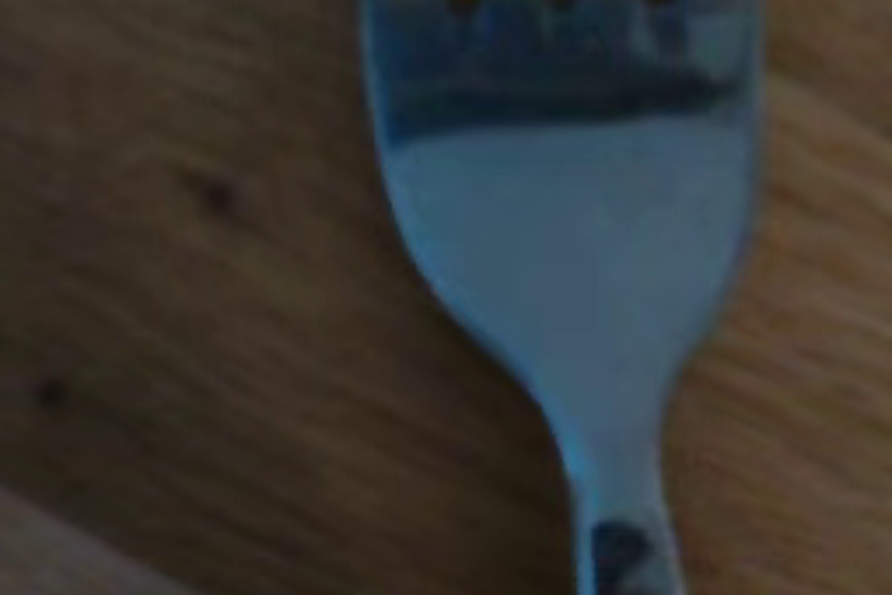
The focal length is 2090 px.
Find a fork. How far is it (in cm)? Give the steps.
Position in the image: (564, 141)
Edges: (376, 140), (757, 140)
Size in the image = 757 - 376 = 381 px
True size ≈ 2.6 cm
Depth = focal length · true size / size in the image = 2090 · 2.6 / 381 = 14.3 cm
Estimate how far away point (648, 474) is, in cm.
13.9
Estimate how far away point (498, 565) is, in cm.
14.5
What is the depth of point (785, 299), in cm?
14.6
